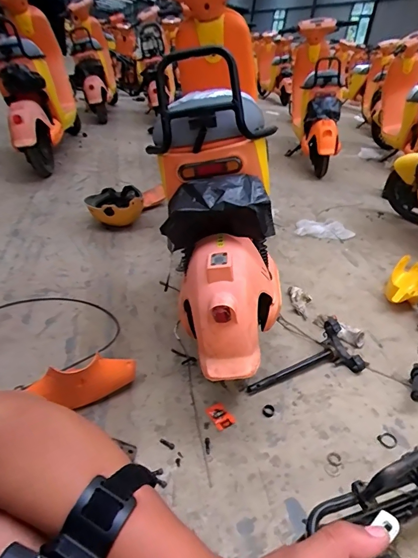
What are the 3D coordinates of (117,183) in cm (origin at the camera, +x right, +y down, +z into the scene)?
(-53.6, -55.9, 224.1)

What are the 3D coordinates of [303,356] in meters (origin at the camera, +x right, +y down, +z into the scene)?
(0.289, 0.237, 1.165)

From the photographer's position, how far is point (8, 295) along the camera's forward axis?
123.0 cm

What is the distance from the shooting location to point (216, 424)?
0.944m

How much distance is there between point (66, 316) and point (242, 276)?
64.5 cm

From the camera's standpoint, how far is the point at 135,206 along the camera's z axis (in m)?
1.625

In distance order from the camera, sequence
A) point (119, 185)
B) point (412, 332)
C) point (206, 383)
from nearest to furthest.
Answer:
point (206, 383)
point (412, 332)
point (119, 185)

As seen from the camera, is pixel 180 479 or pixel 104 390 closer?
pixel 180 479

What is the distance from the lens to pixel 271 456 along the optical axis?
893 mm

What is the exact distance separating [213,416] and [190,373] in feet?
0.481

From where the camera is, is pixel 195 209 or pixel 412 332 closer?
pixel 195 209

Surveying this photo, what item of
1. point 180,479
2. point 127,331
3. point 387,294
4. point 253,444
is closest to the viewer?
point 180,479

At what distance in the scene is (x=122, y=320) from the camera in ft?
3.914

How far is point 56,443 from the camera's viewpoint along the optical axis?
0.286 meters

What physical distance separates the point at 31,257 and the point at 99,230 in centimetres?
35.5

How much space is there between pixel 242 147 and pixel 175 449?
70.8 cm

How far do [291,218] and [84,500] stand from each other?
2070 mm

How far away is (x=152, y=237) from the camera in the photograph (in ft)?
5.556

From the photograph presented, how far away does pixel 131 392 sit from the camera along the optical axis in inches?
38.68

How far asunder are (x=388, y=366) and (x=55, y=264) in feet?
3.895

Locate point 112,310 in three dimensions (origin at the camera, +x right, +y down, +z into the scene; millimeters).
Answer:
(-308, 101, 1223)

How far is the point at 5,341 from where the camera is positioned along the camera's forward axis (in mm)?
1078

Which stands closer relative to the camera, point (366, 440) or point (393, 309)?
point (366, 440)
